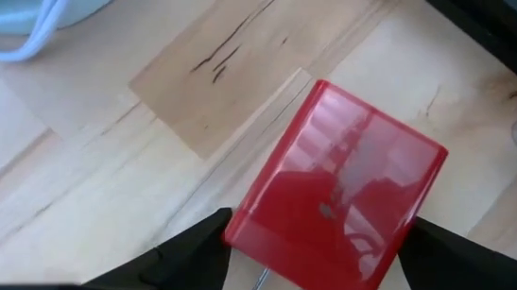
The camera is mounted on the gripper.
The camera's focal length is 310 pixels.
Question: How far away from the viewer does the glossy red plastic plug block seen at (337, 189) sit?
Answer: roughly 3.4 inches

Question: The gripper should point straight at the glossy red plastic plug block seen at (337, 189). How far must it move in each in-plane direction?
Answer: right by 0.2 inches and up by 0.8 inches

